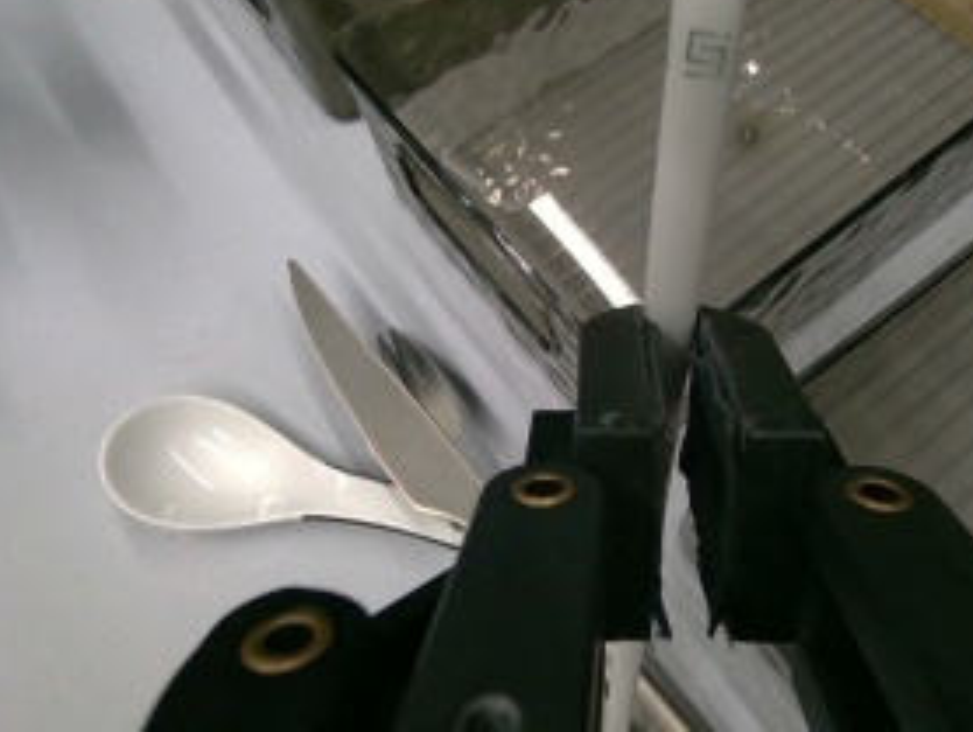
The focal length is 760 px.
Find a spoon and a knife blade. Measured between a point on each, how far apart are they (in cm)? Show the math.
Spoon: pixel (201, 467), depth ≈ 25.8 cm
Knife blade: pixel (428, 471), depth ≈ 23.3 cm
Difference in the image plane ≈ 8.3 cm
Depth difference = 25.8 − 23.3 = 2.5 cm
Total distance = √(difference in the image plane² + depth difference²) = √(8.3² + 2.5²) = 8.7 cm
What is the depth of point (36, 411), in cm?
27.0
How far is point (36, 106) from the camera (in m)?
0.336
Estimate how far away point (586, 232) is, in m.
0.295
